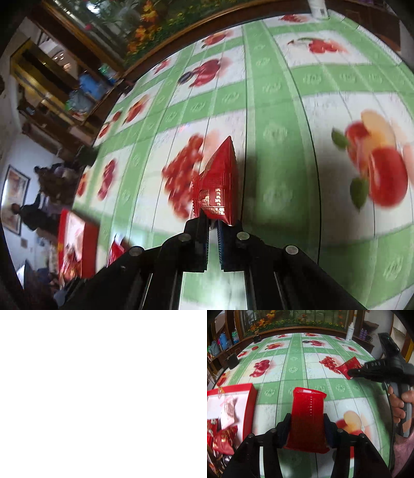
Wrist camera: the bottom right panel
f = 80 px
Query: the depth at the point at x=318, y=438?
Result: 9.2cm
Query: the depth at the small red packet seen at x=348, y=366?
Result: 18.5cm
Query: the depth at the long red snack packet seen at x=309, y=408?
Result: 11.4cm
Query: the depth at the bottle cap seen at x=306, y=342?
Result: 32.8cm
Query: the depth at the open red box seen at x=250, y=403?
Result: 11.7cm
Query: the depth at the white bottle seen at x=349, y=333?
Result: 38.4cm
